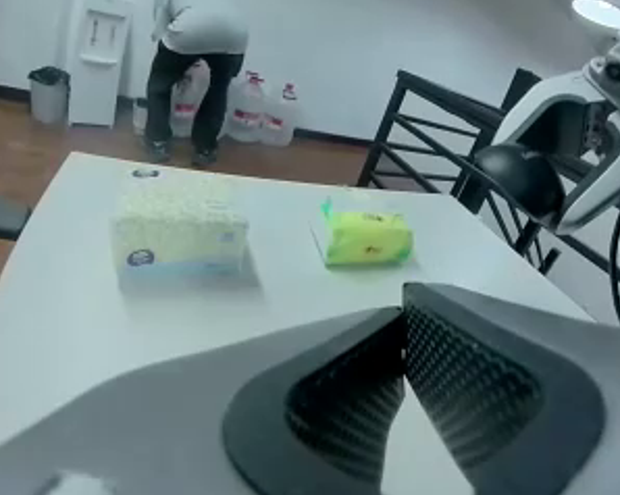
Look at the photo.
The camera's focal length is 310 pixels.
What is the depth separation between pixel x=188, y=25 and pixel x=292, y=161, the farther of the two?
Roughly 98.4 cm.
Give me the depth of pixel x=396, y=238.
Maybe 44.0 cm.
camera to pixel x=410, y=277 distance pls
The camera is 45.9 cm from pixel x=410, y=277.
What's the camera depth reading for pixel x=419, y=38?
209.0 cm from the camera.
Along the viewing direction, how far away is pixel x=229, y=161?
The depth is 193.7 cm.
